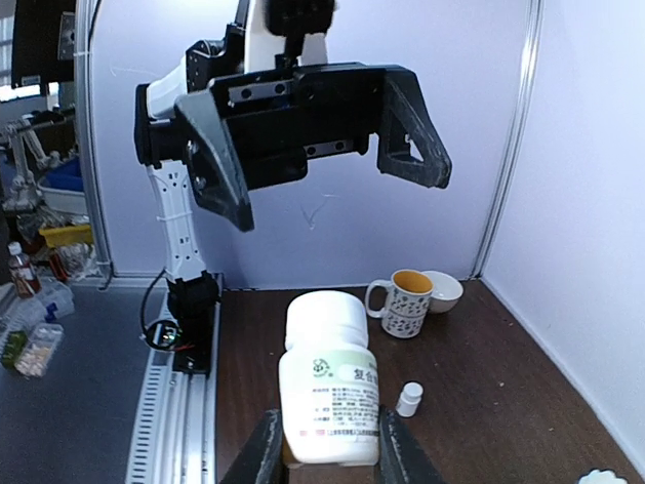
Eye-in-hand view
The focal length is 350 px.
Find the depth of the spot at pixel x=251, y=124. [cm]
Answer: Depth: 19.0 centimeters.
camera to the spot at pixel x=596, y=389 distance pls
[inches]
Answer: Maybe 20.6 inches.
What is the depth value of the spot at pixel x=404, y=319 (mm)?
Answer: Depth: 660 millimeters.
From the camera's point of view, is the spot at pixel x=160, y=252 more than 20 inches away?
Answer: Yep.
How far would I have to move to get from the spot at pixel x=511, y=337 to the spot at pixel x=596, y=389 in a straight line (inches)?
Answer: roughly 9.5 inches
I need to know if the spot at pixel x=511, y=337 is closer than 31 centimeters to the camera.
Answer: Nope.
